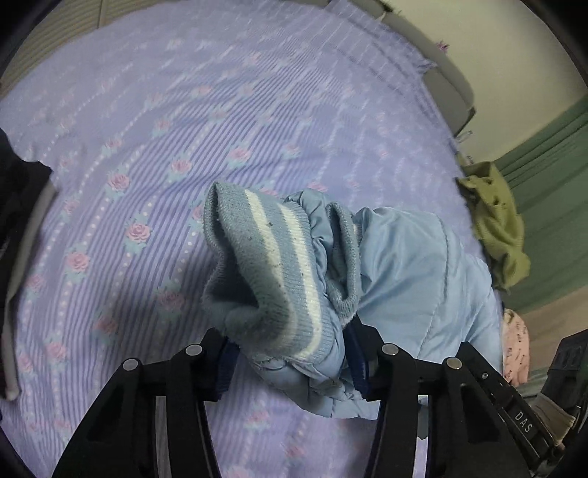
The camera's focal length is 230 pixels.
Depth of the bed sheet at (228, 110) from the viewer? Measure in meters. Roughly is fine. Along the camera's viewing axis, the bed sheet at (228, 110) is 0.24 meters out.
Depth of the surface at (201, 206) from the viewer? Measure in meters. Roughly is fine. Along the camera's viewing axis, the surface at (201, 206) is 0.19 meters out.
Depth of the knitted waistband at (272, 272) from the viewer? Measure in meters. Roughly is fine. Along the camera's viewing axis, the knitted waistband at (272, 272) is 0.07 meters out.
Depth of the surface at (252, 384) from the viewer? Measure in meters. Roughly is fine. Along the camera's viewing axis, the surface at (252, 384) is 0.17 meters out.
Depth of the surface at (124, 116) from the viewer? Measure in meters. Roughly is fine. Along the camera's viewing axis, the surface at (124, 116) is 0.17 meters out.
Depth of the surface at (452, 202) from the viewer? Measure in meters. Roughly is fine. Along the camera's viewing axis, the surface at (452, 202) is 0.51 meters out.
